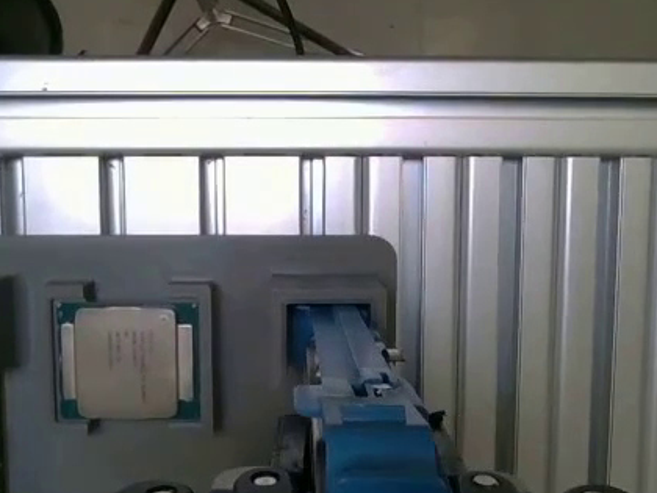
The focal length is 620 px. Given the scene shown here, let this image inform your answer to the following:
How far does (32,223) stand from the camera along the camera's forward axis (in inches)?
9.38

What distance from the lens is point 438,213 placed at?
0.816ft

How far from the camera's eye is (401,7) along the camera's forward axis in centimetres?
104.1

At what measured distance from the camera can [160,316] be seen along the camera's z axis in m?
0.225

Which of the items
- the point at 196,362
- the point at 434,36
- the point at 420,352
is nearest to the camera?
the point at 196,362

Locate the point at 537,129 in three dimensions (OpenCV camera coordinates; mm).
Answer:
(83, -47, 250)

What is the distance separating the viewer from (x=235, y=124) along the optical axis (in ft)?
0.791

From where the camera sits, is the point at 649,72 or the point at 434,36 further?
the point at 434,36

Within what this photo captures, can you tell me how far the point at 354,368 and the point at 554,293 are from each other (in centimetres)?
12.5

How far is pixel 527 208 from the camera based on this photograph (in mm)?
251

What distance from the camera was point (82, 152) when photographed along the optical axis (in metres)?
0.239

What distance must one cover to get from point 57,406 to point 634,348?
23.0 centimetres

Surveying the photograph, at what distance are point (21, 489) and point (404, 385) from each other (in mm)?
169

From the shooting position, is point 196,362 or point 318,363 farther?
point 196,362

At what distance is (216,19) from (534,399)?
670 millimetres

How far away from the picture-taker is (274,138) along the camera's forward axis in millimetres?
242

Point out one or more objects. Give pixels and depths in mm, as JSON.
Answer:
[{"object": "processor chip", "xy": [125, 360], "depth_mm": 224}]

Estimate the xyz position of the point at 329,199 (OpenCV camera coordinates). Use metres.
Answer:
(0.000, -0.018, 0.245)
